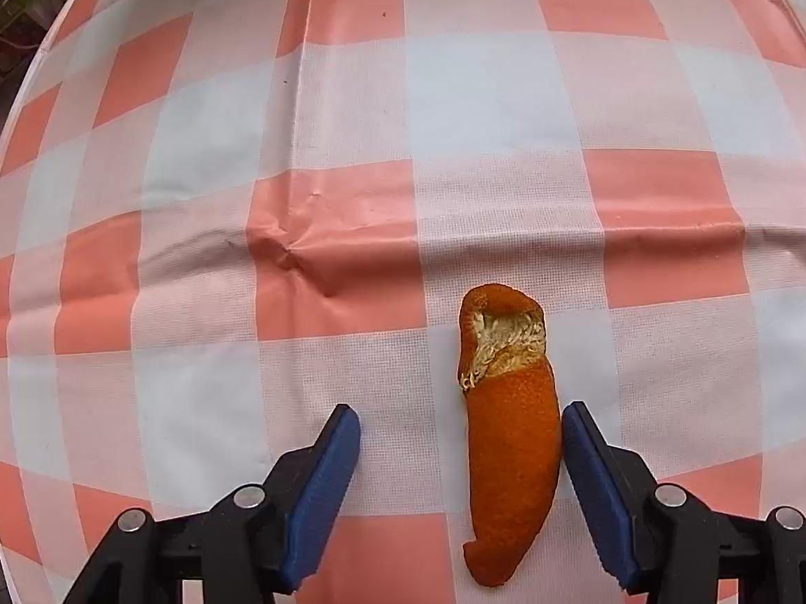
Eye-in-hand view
How far is the long orange peel at (510, 445) from me, looking through this camera?
Answer:
The long orange peel at (510, 445) appears at a camera distance of 0.102 metres.
The long orange peel at (510, 445) — how wide is it in reality?
Answer:
The true width of the long orange peel at (510, 445) is 0.024 metres.
What is the direct line distance between the pink-and-white checked tablecloth at (470, 127) and the long orange peel at (510, 445)?
Answer:
In the real scene, the pink-and-white checked tablecloth at (470, 127) and the long orange peel at (510, 445) are separated by 0.099 metres, point to point.
